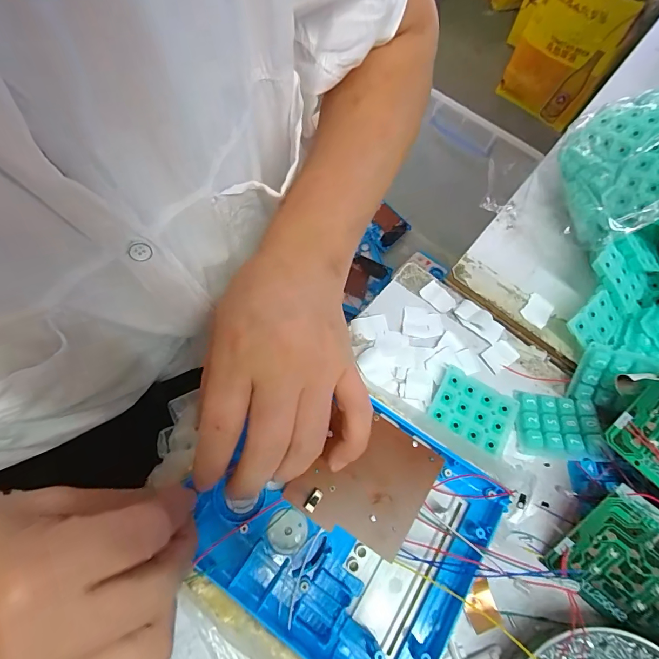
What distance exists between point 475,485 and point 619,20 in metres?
1.50

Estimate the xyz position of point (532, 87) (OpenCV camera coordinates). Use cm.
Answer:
(73.5, -87.8, 140.0)

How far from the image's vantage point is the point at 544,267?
0.34 m

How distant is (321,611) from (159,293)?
19.8 cm

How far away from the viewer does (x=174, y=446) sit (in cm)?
25.8

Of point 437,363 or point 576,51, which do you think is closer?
point 437,363

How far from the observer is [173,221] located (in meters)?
0.21

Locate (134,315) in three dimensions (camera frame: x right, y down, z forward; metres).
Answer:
(-0.109, -0.008, 0.215)

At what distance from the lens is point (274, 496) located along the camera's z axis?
231 millimetres

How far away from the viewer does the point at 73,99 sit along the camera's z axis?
16.0 cm

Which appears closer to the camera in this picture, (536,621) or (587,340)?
(536,621)

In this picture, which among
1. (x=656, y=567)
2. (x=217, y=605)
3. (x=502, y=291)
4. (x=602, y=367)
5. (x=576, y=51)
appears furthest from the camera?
(x=576, y=51)

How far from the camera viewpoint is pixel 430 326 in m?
0.32

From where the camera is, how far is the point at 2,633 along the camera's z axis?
122mm

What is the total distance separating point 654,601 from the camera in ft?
0.77

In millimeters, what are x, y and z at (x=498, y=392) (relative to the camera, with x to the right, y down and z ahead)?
(131, 49, 298)

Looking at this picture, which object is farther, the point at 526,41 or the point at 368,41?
the point at 526,41

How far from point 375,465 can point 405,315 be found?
0.13 meters

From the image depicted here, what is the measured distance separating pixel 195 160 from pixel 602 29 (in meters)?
1.51

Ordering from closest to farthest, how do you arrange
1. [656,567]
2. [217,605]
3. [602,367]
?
[217,605] < [656,567] < [602,367]

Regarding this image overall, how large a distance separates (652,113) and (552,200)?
9.1cm

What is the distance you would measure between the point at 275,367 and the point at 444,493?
14.1 cm

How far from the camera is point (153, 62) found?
0.549 feet
